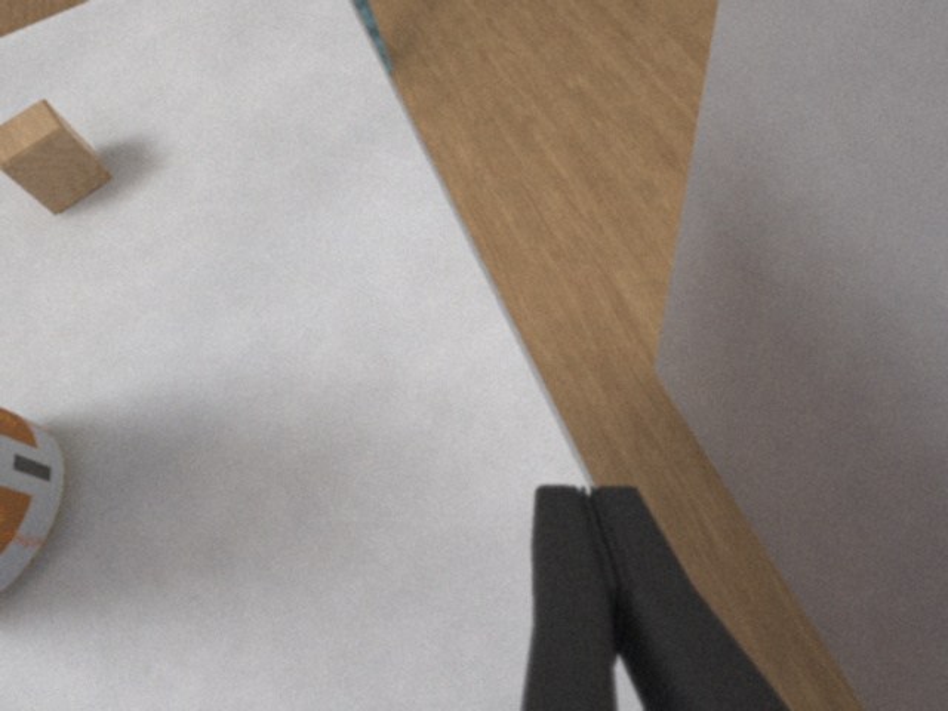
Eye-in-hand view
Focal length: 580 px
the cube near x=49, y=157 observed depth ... 9 in
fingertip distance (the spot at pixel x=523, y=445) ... 2 in
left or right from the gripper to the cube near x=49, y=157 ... Left
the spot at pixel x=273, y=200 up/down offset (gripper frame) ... 2 in up
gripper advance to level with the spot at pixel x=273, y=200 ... 6 in
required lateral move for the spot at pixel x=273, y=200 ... Left
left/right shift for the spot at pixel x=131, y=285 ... 6 in left
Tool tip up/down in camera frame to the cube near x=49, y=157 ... Up
